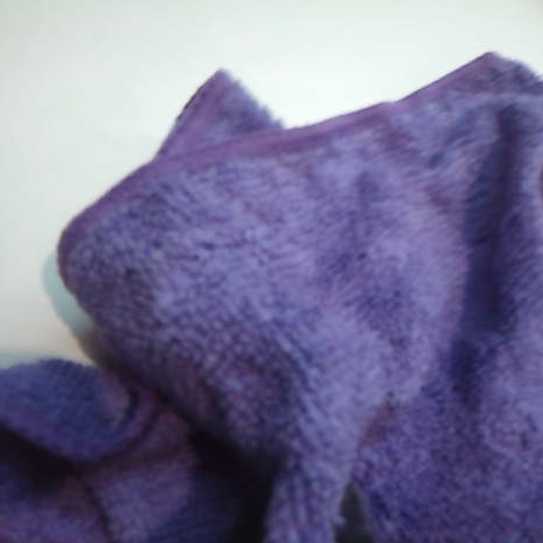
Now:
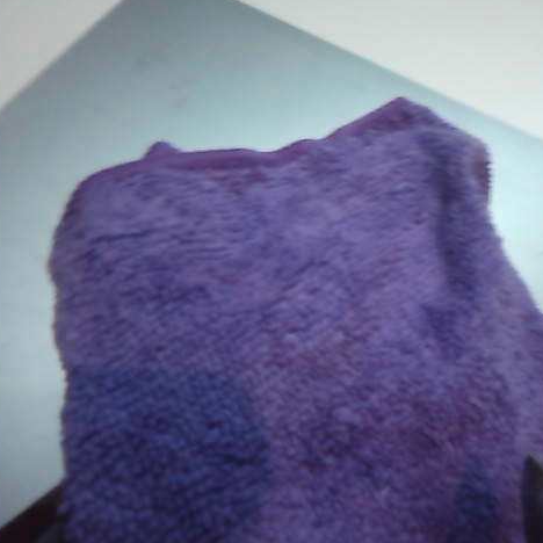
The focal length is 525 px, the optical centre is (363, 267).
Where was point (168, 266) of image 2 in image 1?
moved
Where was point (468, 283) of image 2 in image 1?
moved
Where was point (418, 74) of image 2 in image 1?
out of view
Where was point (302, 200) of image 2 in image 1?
moved
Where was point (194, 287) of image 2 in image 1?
moved
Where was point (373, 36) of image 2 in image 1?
out of view
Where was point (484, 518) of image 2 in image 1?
moved
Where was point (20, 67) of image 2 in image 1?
out of view
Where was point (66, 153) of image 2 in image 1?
out of view
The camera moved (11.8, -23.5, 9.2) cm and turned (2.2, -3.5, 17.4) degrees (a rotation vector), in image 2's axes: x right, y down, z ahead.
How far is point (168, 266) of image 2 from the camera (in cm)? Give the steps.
In image 1: it moved, so can't triangulate
Depth ≈ 11.6 cm
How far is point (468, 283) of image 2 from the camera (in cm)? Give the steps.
In image 1: it moved, so can't triangulate
Depth ≈ 14.4 cm
